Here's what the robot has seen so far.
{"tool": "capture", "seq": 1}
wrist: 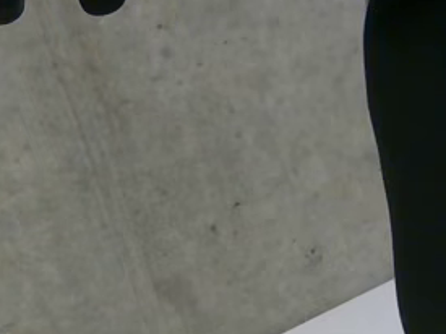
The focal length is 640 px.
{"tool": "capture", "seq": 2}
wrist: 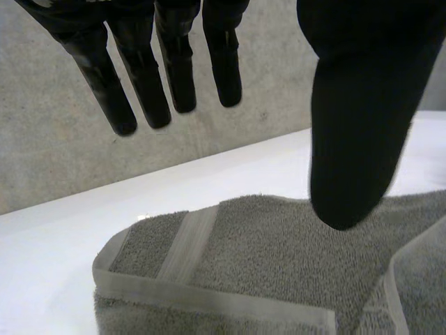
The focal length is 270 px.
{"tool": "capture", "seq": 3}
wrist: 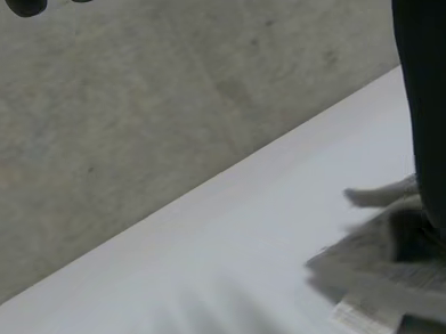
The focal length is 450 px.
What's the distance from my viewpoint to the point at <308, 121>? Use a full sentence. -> The z-distance from the camera to the point at <308, 121> is 72.1cm.
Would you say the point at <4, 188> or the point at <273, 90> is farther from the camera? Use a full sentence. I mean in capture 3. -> Of the point at <4, 188> and the point at <273, 90>, the more distant from the viewpoint is the point at <273, 90>.
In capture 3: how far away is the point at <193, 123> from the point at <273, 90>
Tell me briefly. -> Straight-line distance, the point at <273, 90> to the point at <193, 123>: 14.1cm.
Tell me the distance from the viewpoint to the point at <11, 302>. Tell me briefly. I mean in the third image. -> The point at <11, 302> is at a depth of 58.7cm.
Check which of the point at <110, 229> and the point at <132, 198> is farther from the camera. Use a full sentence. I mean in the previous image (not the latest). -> Of the point at <110, 229> and the point at <132, 198>, the one farther from the camera is the point at <132, 198>.
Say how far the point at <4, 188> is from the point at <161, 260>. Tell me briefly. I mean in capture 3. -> Straight-line distance, the point at <4, 188> to the point at <161, 260>: 25.4cm.
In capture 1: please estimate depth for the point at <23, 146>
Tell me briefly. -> The point at <23, 146> appears at a camera distance of 63.5cm.
